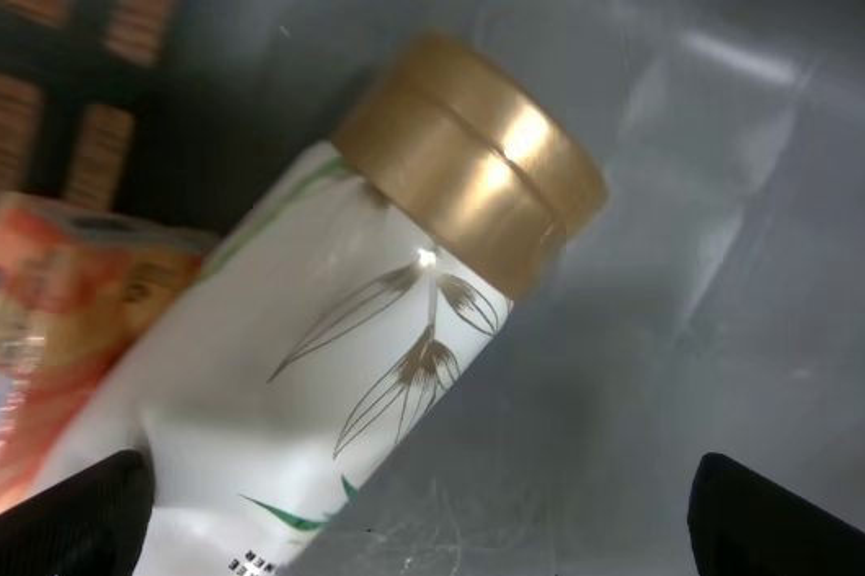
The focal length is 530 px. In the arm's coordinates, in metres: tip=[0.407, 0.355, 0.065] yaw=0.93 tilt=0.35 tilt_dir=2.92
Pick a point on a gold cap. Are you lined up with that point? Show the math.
Gold cap: at (475, 149)
Going straight down, the gripper lands at: (432, 401)
Offset right in the picture ≈ 0.011 m
Offset up in the picture ≈ 0.057 m
Picture right, in the arm's axes = (cos(yaw), sin(yaw)) = (cos(0.93), sin(0.93)) = (0.598, 0.802)
Picture up, in the arm's axes = (-sin(yaw), cos(yaw)) = (-0.802, 0.598)
Move = offset right * picture right + offset up * picture up = 0.011 * (0.598, 0.802) + 0.057 * (-0.802, 0.598) = (-0.039, 0.043) m
Goal = tip + move = (0.407, 0.355) + (-0.039, 0.043) = (0.368, 0.398) m
Length of the move = sqrt((-0.039)^2 + 0.043^2) = 0.058 m
Lined up (within 0.02 m)? 0.058 >= 0.02, so no
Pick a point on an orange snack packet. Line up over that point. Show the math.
Orange snack packet: at (10, 359)
Going straight down, the gripper lands at: (432, 401)
Offset right in the picture ≈ -0.065 m
Offset up in the picture ≈ 0.022 m
Picture right, in the arm's axes = (cos(yaw), sin(yaw)) = (cos(0.93), sin(0.93)) = (0.598, 0.802)
Picture up, in the arm's axes = (-sin(yaw), cos(yaw)) = (-0.802, 0.598)
Move = offset right * picture right + offset up * picture up = -0.065 * (0.598, 0.802) + 0.022 * (-0.802, 0.598) = (-0.057, -0.039) m
Goal = tip + move = (0.407, 0.355) + (-0.057, -0.039) = (0.350, 0.316) m
Length of the move = sqrt((-0.057)^2 + (-0.039)^2) = 0.069 m
Lined up before the move (within 0.02 m)? 0.069 >= 0.02, so no
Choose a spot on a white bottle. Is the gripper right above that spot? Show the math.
White bottle: at (328, 359)
Going straight down, the gripper lands at: (432, 401)
Offset right in the picture ≈ -0.011 m
Offset up in the picture ≈ 0.024 m
Picture right, in the arm's axes = (cos(yaw), sin(yaw)) = (cos(0.93), sin(0.93)) = (0.598, 0.802)
Picture up, in the arm's axes = (-sin(yaw), cos(yaw)) = (-0.802, 0.598)
Move = offset right * picture right + offset up * picture up = -0.011 * (0.598, 0.802) + 0.024 * (-0.802, 0.598) = (-0.026, 0.006) m
Goal = tip + move = (0.407, 0.355) + (-0.026, 0.006) = (0.381, 0.361) m
Length of the move = sqrt((-0.026)^2 + 0.006^2) = 0.027 m
Lined up (within 0.02 m)? 0.027 >= 0.02, so no
